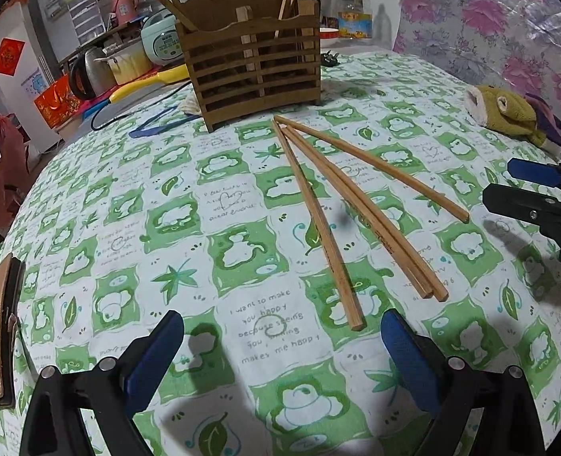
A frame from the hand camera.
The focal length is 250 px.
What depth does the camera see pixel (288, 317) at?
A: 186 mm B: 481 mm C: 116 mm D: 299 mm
C
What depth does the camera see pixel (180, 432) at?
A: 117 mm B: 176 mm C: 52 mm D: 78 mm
D
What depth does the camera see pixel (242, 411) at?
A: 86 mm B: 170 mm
A
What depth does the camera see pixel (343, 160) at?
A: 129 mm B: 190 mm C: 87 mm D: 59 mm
B
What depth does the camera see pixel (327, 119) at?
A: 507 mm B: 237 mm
B
